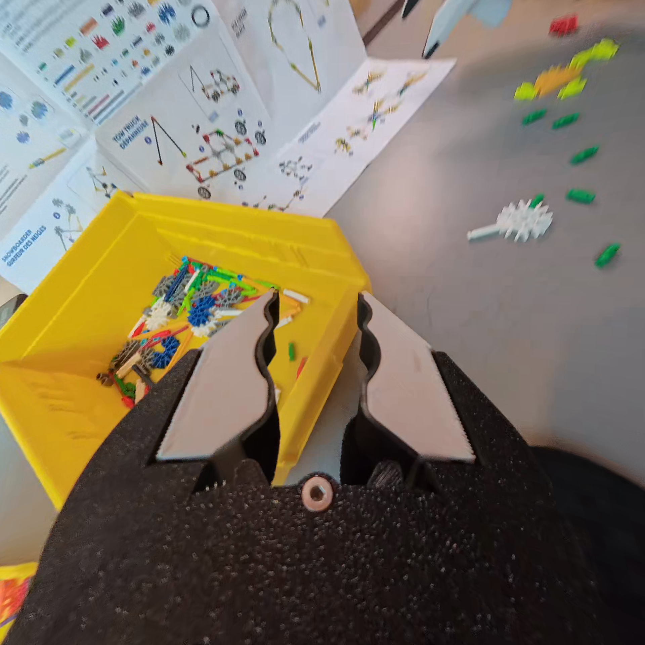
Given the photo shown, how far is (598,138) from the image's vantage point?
0.239 metres

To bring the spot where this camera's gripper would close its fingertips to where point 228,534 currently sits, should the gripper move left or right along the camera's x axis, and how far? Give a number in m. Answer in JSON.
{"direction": "left", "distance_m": 0.016}

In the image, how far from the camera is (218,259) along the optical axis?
1.016 ft

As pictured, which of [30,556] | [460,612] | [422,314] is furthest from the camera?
[30,556]

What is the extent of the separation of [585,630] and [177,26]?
1.522ft

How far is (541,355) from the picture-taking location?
19.0 cm

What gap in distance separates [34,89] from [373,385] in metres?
0.400

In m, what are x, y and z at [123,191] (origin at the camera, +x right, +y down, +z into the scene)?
(-0.224, -0.147, 0.306)

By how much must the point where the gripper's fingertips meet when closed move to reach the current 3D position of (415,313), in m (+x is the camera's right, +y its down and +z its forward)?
(0.080, 0.006, 0.081)

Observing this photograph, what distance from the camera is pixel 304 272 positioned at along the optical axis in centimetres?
22.9

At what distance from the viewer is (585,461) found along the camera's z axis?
0.503 feet

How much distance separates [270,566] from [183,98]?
1.374ft

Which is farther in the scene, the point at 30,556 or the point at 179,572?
the point at 30,556

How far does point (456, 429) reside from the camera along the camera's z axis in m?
0.069

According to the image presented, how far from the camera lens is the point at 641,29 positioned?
0.879 ft

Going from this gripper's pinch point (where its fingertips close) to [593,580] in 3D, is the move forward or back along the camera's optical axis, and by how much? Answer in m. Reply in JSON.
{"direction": "back", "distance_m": 0.025}

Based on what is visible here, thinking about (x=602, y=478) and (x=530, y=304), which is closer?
(x=602, y=478)

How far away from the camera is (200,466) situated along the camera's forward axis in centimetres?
6.0

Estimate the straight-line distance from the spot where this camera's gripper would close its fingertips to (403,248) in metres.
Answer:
0.149

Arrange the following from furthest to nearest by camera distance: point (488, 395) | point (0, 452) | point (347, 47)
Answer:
point (347, 47) > point (0, 452) > point (488, 395)

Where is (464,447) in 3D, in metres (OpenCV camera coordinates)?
(0.034, 0.030, 0.065)

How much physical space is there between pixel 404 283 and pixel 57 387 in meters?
0.353

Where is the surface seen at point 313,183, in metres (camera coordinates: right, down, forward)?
(-0.011, -0.179, 0.348)

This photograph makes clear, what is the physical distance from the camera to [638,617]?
11.9 centimetres

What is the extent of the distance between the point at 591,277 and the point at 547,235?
0.046 metres

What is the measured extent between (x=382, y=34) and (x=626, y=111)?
0.378m

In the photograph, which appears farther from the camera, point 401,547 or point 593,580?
point 593,580
